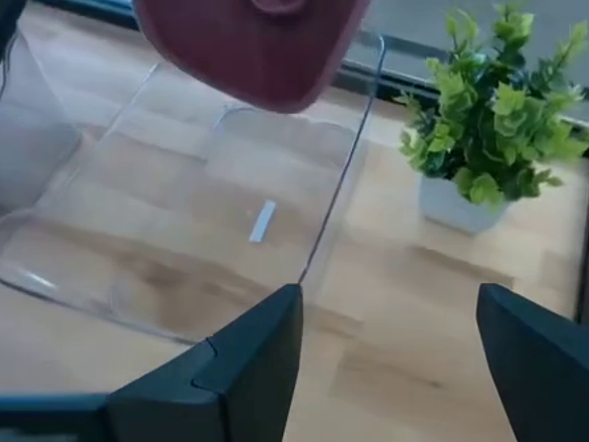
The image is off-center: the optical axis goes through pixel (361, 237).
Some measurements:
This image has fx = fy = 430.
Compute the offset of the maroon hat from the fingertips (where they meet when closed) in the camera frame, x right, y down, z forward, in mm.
(-81, -154, 193)
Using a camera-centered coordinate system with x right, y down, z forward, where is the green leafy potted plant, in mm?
(79, -60, 273)
